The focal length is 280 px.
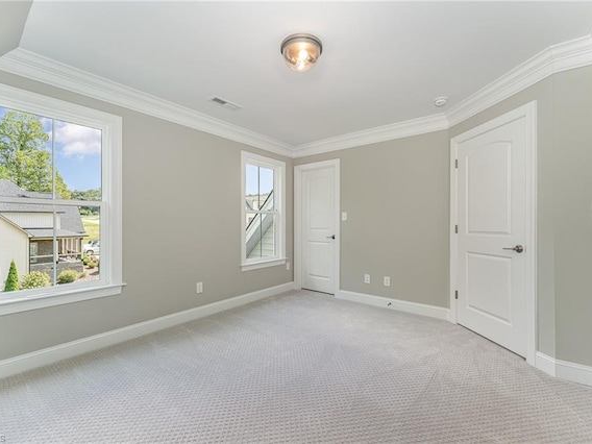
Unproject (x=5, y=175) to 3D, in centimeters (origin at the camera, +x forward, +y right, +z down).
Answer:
(211, -218, -35)

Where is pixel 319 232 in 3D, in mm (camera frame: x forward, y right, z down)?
(4601, 378, 179)

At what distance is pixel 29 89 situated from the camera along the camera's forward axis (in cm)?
218

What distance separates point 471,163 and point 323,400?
105 inches

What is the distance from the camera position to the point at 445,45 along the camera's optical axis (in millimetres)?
2008

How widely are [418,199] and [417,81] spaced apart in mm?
1482

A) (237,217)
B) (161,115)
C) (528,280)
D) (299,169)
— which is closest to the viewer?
(528,280)

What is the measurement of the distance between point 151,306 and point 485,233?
135 inches

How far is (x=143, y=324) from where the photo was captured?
9.33ft

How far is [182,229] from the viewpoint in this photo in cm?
320

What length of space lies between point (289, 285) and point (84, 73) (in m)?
3.66

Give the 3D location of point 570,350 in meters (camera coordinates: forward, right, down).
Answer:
(2.06, 1.98, 0.93)

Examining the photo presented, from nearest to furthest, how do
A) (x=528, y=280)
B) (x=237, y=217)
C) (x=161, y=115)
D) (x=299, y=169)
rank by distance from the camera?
(x=528, y=280) < (x=161, y=115) < (x=237, y=217) < (x=299, y=169)

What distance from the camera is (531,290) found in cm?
230

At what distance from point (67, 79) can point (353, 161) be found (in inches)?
129

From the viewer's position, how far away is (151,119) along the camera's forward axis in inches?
115

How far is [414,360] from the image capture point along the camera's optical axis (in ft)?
7.73

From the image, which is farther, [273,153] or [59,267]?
[273,153]

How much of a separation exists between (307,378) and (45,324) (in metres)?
2.11

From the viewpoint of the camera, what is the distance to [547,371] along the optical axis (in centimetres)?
214

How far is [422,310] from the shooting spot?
3512mm

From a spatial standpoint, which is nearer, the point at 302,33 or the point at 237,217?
the point at 302,33

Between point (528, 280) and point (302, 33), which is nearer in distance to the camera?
point (302, 33)
